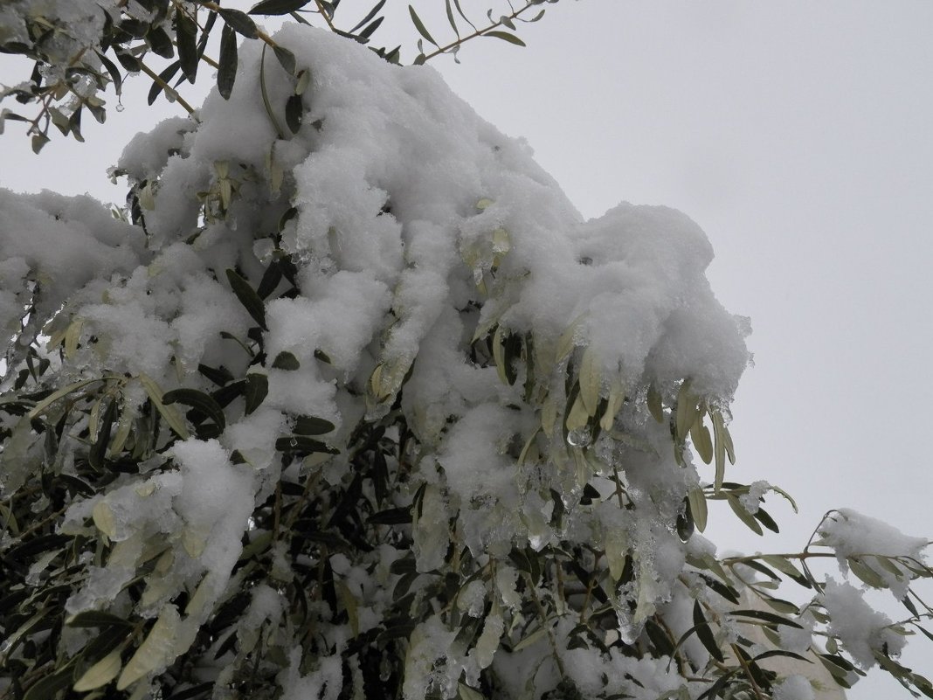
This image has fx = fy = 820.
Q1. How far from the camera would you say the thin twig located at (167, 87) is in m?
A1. 0.628

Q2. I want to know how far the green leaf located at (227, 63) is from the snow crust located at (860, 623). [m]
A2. 0.580

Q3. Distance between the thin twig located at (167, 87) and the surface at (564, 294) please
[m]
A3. 0.363

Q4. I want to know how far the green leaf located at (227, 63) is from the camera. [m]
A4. 0.523

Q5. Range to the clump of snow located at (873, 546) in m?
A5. 0.577

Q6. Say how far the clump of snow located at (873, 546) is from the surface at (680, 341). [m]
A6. 0.244

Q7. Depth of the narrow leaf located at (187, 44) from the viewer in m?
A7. 0.516

